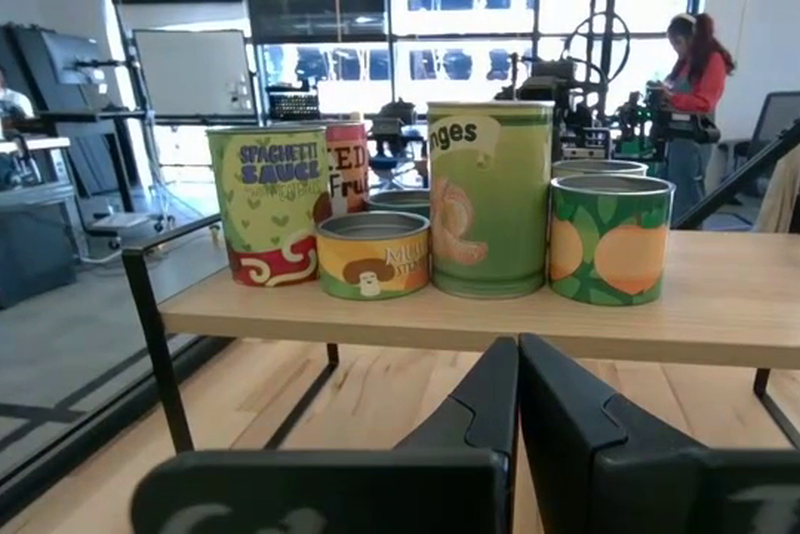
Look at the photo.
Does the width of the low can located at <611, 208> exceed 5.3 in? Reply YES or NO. NO
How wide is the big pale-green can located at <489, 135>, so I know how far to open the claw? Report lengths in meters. around 0.062 m
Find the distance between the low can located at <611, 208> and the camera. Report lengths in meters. around 0.238 m
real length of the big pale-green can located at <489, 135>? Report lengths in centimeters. around 9.9 cm
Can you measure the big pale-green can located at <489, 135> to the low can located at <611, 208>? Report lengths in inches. around 2.7 in
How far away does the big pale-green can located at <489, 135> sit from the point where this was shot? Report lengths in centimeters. around 23.0 cm
